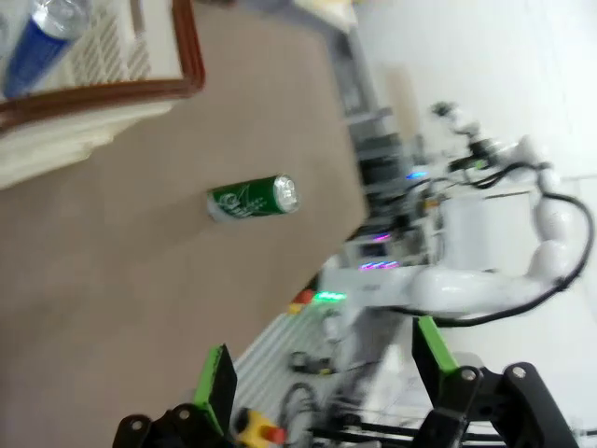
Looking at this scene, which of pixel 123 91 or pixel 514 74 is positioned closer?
pixel 123 91

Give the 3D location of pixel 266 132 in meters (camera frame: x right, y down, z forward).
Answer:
(-0.074, -0.208, 0.614)

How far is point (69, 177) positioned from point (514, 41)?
4.65 metres

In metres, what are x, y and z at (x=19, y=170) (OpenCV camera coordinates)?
(-0.249, -0.062, 0.212)

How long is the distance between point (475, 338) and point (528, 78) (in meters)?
3.17

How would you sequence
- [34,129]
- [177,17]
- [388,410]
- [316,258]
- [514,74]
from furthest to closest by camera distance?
[514,74] → [388,410] → [316,258] → [177,17] → [34,129]

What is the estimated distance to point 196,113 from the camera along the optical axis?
0.46 m

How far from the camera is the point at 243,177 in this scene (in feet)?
1.82

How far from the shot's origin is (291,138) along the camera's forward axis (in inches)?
27.33

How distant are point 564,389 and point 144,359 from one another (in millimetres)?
3199

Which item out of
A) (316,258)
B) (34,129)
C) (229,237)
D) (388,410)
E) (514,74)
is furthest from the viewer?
(514,74)

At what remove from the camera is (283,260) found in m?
0.64

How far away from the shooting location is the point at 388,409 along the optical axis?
1055 millimetres

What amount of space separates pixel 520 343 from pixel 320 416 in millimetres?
2843

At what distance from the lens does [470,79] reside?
3579 millimetres

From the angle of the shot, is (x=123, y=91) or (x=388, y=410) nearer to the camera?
(x=123, y=91)

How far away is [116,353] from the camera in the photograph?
0.34 m

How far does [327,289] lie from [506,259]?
11.001 feet

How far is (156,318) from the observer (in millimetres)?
393

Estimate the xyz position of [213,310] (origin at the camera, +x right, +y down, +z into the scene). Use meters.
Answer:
(-0.137, 0.102, 0.482)

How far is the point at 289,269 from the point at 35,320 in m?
0.47

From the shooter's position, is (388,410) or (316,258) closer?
(316,258)

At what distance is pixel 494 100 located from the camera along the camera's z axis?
349.6 centimetres
